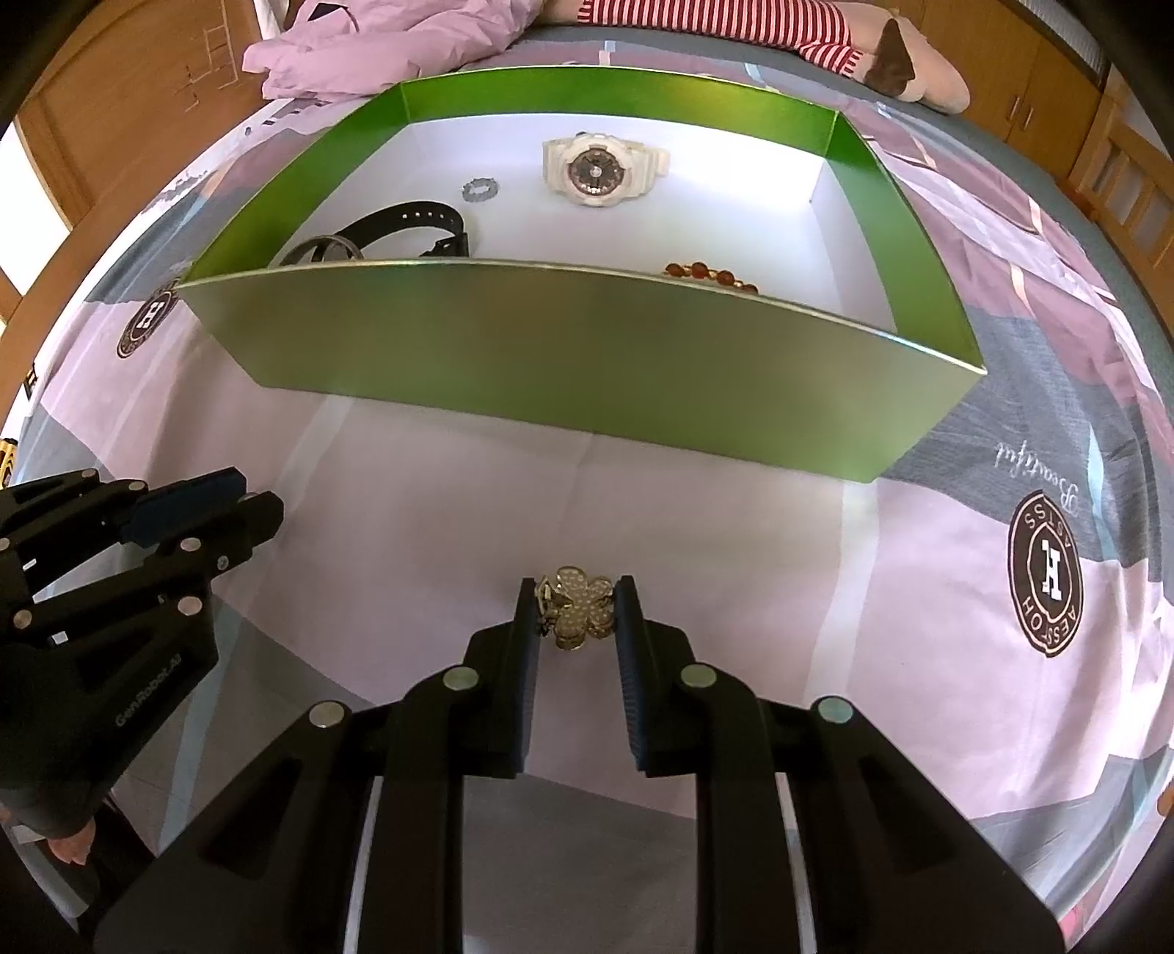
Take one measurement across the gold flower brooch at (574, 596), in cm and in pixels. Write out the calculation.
Physical size ≈ 2.2 cm
Opposite edges: (574, 566), (574, 649)
Size in the image = 649 − 566 = 83 px
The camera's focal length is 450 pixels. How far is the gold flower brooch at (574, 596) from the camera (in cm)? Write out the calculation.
Depth = focal length × physical size / size in the image = 450 × 2.2 / 83 = 11.9 cm
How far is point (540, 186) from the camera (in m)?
0.223
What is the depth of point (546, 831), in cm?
10.2
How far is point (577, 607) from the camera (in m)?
0.114
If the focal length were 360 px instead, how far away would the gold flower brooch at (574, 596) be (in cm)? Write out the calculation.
Depth = focal length × physical size / size in the image = 360 × 2.2 / 83 = 9.5 cm
